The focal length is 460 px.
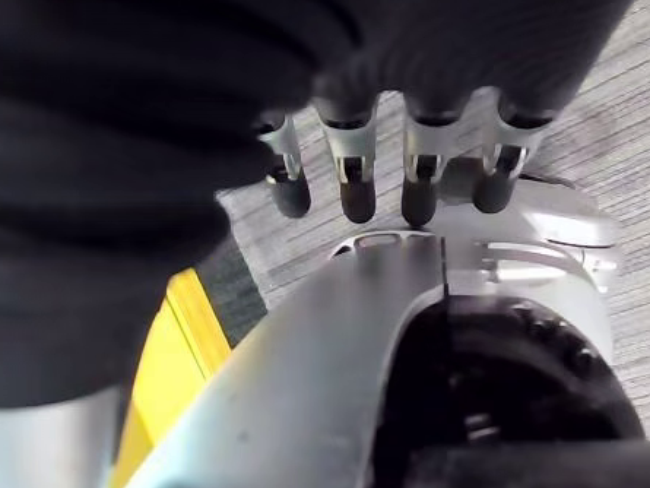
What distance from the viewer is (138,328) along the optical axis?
0.063 m

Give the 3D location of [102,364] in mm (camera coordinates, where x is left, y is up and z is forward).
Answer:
(28, -15, 60)

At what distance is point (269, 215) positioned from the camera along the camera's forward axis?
68.9cm

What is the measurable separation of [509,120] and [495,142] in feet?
0.050

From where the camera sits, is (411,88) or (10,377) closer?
(10,377)

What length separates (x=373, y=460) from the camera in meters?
0.071

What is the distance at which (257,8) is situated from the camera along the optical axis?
5.6 cm

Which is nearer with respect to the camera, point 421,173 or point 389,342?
point 389,342

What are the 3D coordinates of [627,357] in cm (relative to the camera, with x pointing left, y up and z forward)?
(-35.7, -13.3, 51.7)

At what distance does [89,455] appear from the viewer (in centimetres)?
6.5

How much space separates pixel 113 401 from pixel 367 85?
6.8 cm

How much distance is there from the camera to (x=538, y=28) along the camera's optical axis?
75mm

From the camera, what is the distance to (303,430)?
0.254 ft

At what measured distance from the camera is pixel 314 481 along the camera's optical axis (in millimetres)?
68

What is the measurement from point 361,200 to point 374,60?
73 mm

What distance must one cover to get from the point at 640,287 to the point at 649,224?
71 mm

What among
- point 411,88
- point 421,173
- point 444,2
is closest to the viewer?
point 444,2

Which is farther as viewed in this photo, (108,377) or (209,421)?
(209,421)

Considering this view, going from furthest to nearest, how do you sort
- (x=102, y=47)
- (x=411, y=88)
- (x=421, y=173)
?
(x=421, y=173) → (x=411, y=88) → (x=102, y=47)

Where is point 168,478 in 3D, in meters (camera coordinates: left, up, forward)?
(0.025, -0.038, 0.074)

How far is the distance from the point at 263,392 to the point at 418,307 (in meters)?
0.043

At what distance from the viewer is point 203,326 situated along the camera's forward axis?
21.82 inches

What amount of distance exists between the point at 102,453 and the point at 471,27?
0.085 metres
